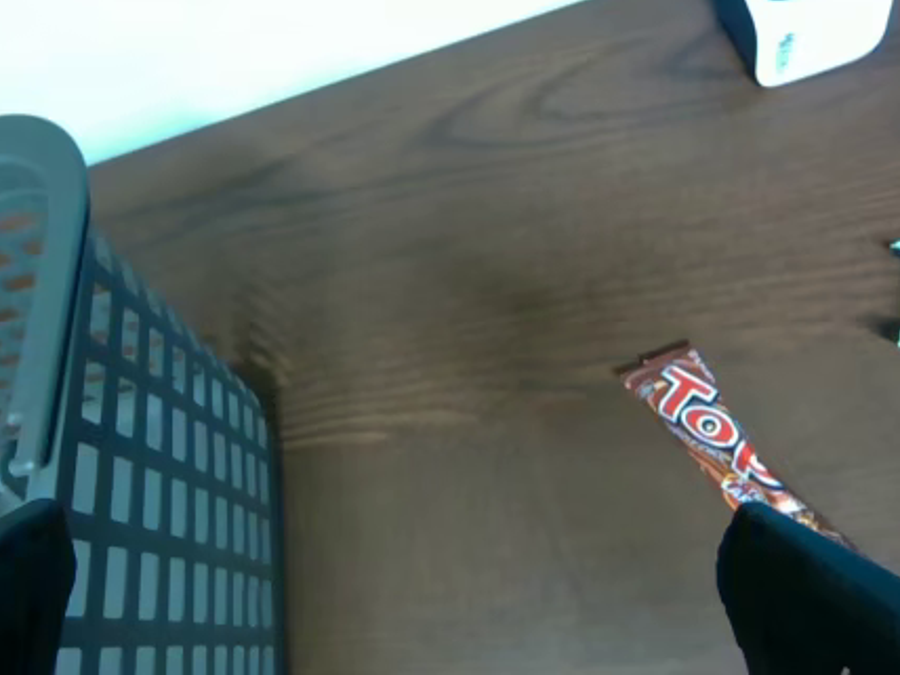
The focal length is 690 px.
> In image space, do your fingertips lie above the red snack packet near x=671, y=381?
No.
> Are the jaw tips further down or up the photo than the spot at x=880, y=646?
The jaw tips are further up in the photo.
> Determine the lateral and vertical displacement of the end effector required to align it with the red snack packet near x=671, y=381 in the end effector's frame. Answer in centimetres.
It's 17.3 cm to the right and 15.8 cm down in the gripper's frame.
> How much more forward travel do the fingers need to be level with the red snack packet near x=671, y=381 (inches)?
Around 11.1 in forward.
